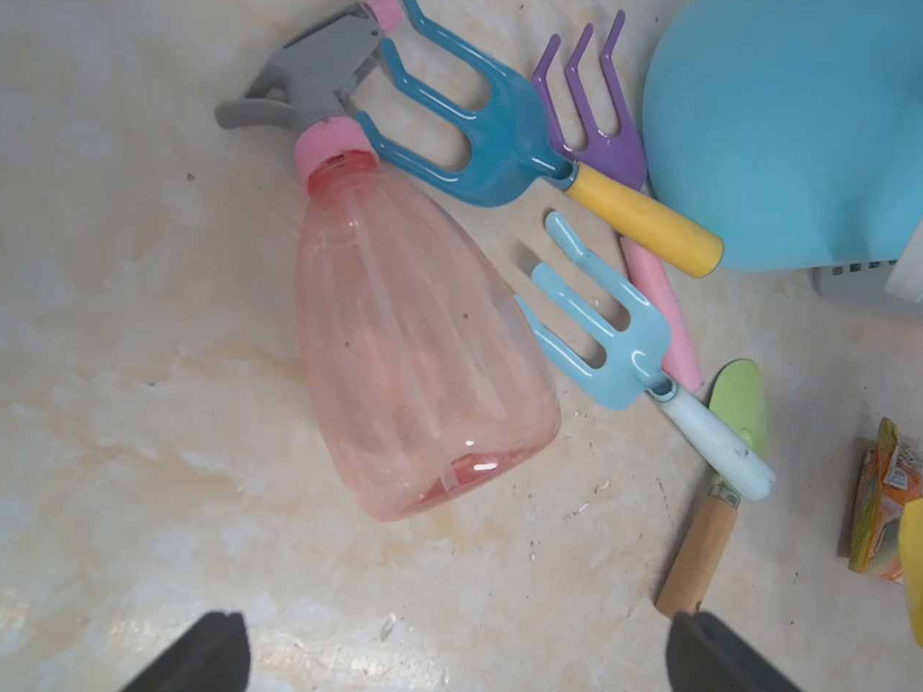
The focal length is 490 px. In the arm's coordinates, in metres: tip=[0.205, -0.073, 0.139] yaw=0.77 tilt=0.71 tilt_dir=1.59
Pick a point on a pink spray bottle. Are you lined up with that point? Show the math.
Pink spray bottle: pixel (429, 375)
Spot straight below the gripper: (288, 483)
Offset right in the image: about 0.024 m
Offset up in the image: about 0.044 m
Image right, in the arm's axes = (cos(yaw), sin(yaw)) = (cos(0.77), sin(0.77)) = (0.718, 0.696)
Image up, in the arm's axes = (-sin(yaw), cos(yaw)) = (-0.696, 0.718)
Move = offset right * image right + offset up * image up = 0.024 * (0.718, 0.696) + 0.044 * (-0.696, 0.718) = (-0.013, 0.048) m
New position = tip + move = (0.205, -0.073) + (-0.013, 0.048) = (0.192, -0.025) m
Distance to move = sqrt((-0.013)^2 + 0.048^2) = 0.050 m
Lined up (within 0.02 m)? 0.050 >= 0.02, so no
